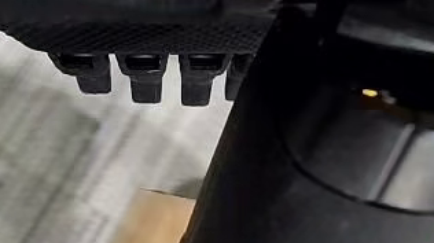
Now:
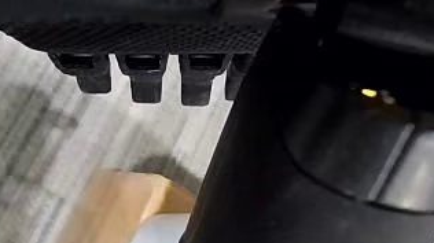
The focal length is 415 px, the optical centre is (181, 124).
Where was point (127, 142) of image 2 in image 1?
[169, 165]
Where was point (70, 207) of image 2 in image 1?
[113, 225]
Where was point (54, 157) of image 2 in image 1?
[101, 176]
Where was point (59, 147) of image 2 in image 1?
[106, 167]
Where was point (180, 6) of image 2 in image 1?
on the gripper
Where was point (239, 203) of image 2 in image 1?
on the gripper
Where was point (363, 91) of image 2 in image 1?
on the gripper
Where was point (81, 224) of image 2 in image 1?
out of view
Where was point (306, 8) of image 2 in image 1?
on the gripper
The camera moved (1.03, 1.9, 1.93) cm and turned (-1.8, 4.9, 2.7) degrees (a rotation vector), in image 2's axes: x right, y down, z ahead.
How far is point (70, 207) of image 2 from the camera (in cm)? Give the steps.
Same point in image 1: (113, 225)
Lens distortion: small
Corrected for the turn = (113, 225) rotated by (1.8, -4.9, -2.7) degrees = (81, 217)
Disparity in x = 81 - 70 = 11 px
Pixels from centre = 81 - 181 = -100 px
Depth = (focal length * move right - pixels from centre * move ahead) / disparity = (415 * 1.03 - (-100) * 1.93) / 11 = (427.45 - (-193)) / 11 = 620.45 / 11 = 56.4 cm
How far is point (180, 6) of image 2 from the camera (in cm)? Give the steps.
Same point in image 1: it moves with the camera, so can't triangulate
Depth by eye ~ 6.3 cm
